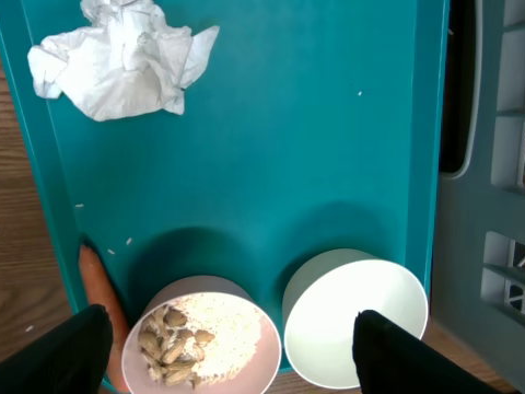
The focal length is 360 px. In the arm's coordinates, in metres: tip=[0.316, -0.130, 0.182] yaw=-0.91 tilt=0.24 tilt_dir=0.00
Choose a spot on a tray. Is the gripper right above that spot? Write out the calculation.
Tray: at (222, 190)
Where the gripper would land: (197, 177)
Error right in the image ≈ 0.019 m
Error up in the image ≈ -0.011 m
Image right, in the arm's axes = (cos(yaw), sin(yaw)) = (cos(-0.91), sin(-0.91)) = (0.614, -0.790)
Image up, in the arm's axes = (-sin(yaw), cos(yaw)) = (0.790, 0.614)
Move = error right · image right + error up · image up = 0.019 · (0.614, -0.790) + (-0.011) · (0.790, 0.614) = (0.003, -0.022) m
New position = tip + move = (0.316, -0.130) + (0.003, -0.022) = (0.319, -0.152) m
Distance to move = √(0.003² + (-0.022)²) = 0.022 m
Lined up (within 0.02 m)? 0.022 ≥ 0.02, so no
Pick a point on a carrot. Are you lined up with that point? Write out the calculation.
Carrot: at (95, 279)
Where the gripper would land: (197, 177)
Error right in the image ≈ -0.078 m
Error up in the image ≈ -0.075 m
Image right, in the arm's axes = (cos(yaw), sin(yaw)) = (cos(-0.91), sin(-0.91)) = (0.614, -0.790)
Image up, in the arm's axes = (-sin(yaw), cos(yaw)) = (0.790, 0.614)
Move = error right · image right + error up · image up = -0.078 · (0.614, -0.790) + (-0.075) · (0.790, 0.614) = (-0.107, 0.016) m
New position = tip + move = (0.316, -0.130) + (-0.107, 0.016) = (0.209, -0.114) m
Distance to move = √((-0.107)² + 0.016²) = 0.108 m
Lined up (within 0.02 m)? 0.108 ≥ 0.02, so no
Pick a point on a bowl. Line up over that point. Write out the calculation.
Bowl: at (346, 282)
Where the gripper would land: (197, 177)
Error right in the image ≈ 0.121 m
Error up in the image ≈ -0.088 m
Image right, in the arm's axes = (cos(yaw), sin(yaw)) = (cos(-0.91), sin(-0.91)) = (0.614, -0.790)
Image up, in the arm's axes = (-sin(yaw), cos(yaw)) = (0.790, 0.614)
Move = error right · image right + error up · image up = 0.121 · (0.614, -0.790) + (-0.088) · (0.790, 0.614) = (0.005, -0.150) m
New position = tip + move = (0.316, -0.130) + (0.005, -0.150) = (0.321, -0.280) m
Distance to move = √(0.005² + (-0.150)²) = 0.150 m
Lined up before the move (within 0.02 m)? 0.150 ≥ 0.02, so no
